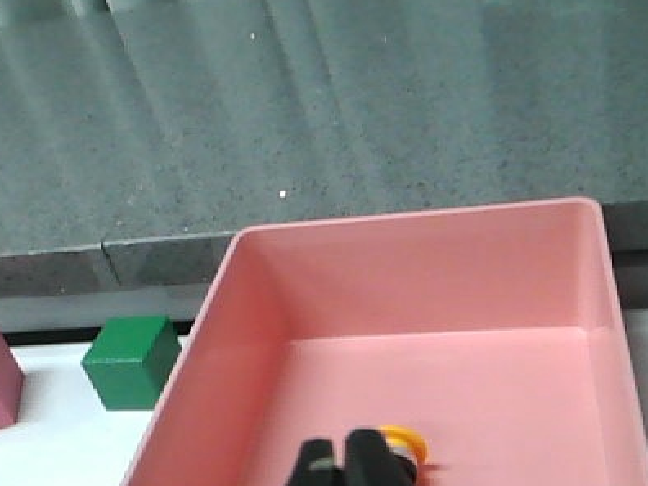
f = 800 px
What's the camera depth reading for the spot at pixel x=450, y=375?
536 millimetres.
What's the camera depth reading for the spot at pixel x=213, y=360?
483 millimetres.
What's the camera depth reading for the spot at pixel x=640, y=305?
561 millimetres.
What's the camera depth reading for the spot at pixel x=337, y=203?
576 millimetres.
